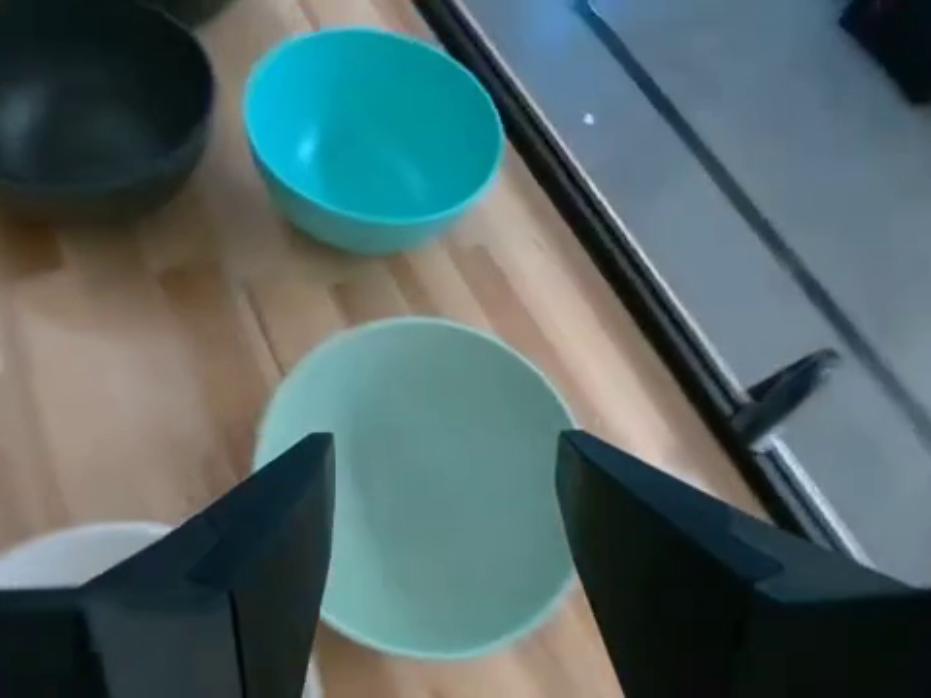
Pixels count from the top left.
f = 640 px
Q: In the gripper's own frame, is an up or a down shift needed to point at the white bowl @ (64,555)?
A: down
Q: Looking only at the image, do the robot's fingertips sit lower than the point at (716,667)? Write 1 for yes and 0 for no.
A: 0
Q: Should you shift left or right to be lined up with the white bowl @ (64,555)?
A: left
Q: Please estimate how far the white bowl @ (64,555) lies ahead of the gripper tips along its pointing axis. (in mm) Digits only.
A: 102
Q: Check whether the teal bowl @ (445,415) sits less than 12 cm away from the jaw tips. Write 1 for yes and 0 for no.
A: 0
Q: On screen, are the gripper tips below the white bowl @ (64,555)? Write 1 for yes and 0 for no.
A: 0
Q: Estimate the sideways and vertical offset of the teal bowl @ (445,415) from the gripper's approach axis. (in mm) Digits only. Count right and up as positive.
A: (17, -94)
